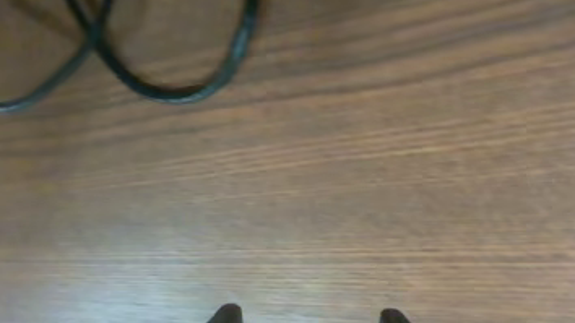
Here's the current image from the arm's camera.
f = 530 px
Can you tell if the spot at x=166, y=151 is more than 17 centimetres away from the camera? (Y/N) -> Y
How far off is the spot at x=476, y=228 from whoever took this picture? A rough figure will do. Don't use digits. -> Twenty centimetres
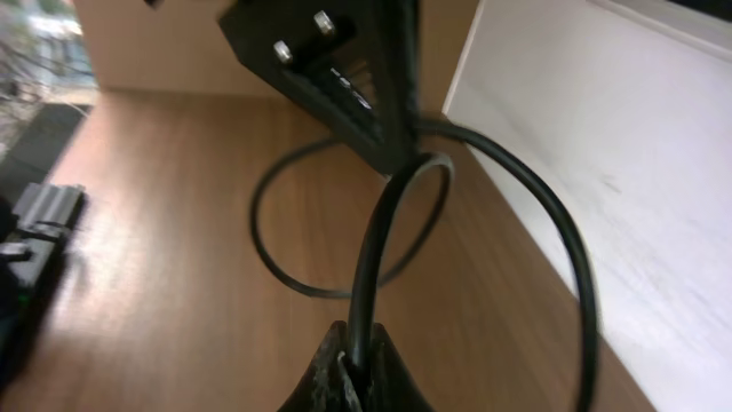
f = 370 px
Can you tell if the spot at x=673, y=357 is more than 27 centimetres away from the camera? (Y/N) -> Y
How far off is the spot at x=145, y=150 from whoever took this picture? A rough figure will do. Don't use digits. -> Sixty-six centimetres
